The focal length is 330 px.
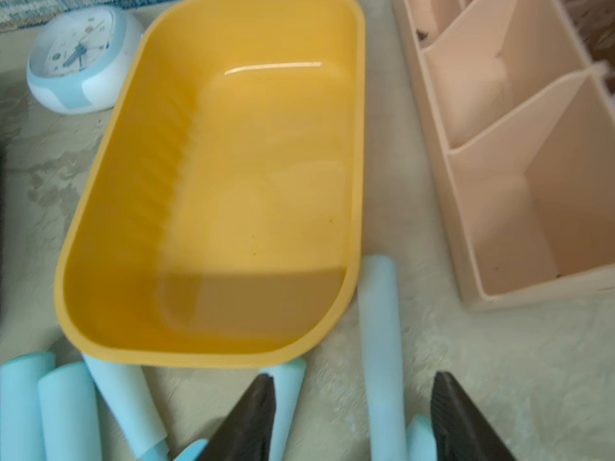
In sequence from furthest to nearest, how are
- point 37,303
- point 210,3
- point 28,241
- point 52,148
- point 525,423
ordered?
point 52,148
point 28,241
point 37,303
point 210,3
point 525,423

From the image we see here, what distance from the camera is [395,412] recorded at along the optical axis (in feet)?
0.57

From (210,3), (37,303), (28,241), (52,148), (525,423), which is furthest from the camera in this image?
(52,148)

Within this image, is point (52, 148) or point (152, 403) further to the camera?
point (52, 148)

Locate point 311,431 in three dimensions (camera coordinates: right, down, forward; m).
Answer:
(0.004, 0.112, 0.202)

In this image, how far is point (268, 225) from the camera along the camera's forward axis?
25.0 cm

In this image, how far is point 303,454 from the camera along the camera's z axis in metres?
0.20

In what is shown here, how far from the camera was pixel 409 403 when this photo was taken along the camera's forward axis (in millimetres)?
193

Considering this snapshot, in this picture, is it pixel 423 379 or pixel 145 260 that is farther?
pixel 145 260

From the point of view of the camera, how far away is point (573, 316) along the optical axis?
0.18 m

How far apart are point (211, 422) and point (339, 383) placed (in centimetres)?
8.4

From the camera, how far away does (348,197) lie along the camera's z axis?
9.45 inches

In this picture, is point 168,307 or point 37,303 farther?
point 37,303

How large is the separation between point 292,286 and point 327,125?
124 mm

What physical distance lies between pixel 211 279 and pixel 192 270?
0.02m

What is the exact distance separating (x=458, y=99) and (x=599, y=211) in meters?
0.11

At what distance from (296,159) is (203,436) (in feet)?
0.61

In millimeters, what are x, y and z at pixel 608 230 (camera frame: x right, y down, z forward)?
(142, 1, 136)

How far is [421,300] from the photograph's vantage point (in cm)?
20.9

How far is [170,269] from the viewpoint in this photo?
0.835 ft

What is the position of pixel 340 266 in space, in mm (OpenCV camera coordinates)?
(24, 23, 225)

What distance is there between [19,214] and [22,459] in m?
0.18

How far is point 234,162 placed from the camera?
276 millimetres
